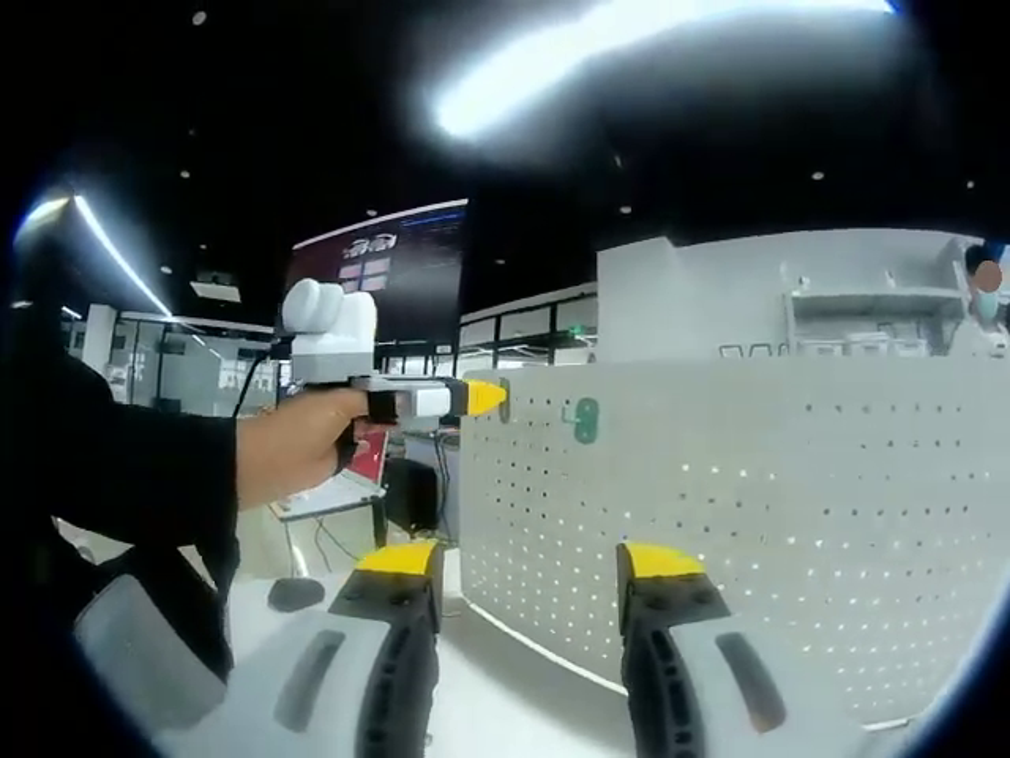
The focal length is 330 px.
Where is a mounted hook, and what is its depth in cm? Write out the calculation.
Position in the image: (586, 419)
Opposite edges: (580, 398), (580, 442)
Apparent size = 442 - 398 = 44 px
Actual size ≈ 4.4 cm
Distance from the camera = focal length * actual size / apparent size = 330 * 4.4 / 44 = 33.0 cm
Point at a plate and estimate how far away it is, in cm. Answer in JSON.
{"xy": [789, 506], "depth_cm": 18.2}
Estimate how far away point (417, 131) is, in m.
1.709
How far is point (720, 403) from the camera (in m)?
0.234
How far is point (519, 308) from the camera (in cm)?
470.2
